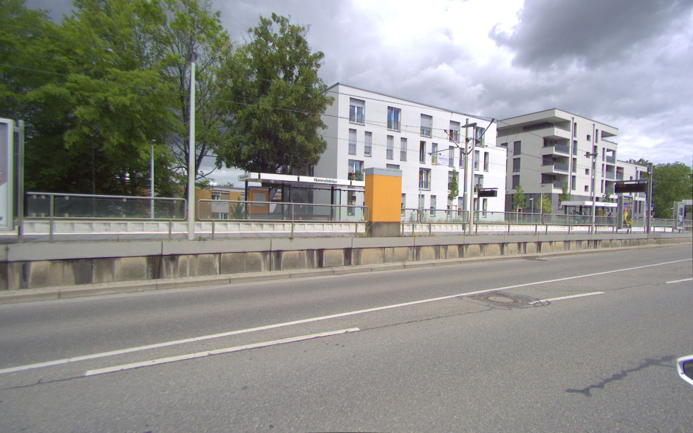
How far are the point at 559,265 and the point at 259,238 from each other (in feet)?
31.2

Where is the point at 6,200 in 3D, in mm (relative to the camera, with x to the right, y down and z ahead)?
(-5947, -314, 6168)

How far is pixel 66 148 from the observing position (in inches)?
842

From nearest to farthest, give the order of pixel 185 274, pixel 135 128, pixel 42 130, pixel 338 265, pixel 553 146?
1. pixel 185 274
2. pixel 338 265
3. pixel 135 128
4. pixel 42 130
5. pixel 553 146

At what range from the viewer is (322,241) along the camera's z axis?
9.61m

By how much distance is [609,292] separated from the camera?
24.3 ft

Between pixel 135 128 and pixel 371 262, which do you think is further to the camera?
pixel 135 128

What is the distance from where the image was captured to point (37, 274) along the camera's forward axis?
6.42 meters

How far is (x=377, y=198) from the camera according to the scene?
10.7m

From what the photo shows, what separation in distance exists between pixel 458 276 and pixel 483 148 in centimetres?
4321

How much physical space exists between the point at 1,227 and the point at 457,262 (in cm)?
1115

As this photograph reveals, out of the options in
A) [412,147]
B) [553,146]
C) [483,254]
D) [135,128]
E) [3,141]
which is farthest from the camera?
[553,146]

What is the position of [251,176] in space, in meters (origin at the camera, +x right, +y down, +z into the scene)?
(-5.19, -2.18, 18.93)

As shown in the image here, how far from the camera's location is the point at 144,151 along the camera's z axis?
903 inches

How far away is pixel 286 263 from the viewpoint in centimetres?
906

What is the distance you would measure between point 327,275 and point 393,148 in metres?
32.1

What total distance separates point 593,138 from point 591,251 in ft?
201

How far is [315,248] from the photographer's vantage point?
31.2ft

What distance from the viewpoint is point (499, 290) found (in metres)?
7.37

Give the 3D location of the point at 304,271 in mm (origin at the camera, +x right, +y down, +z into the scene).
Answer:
(-1108, 1245, 8779)

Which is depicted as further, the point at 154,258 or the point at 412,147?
the point at 412,147

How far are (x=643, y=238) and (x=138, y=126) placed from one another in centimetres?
3322
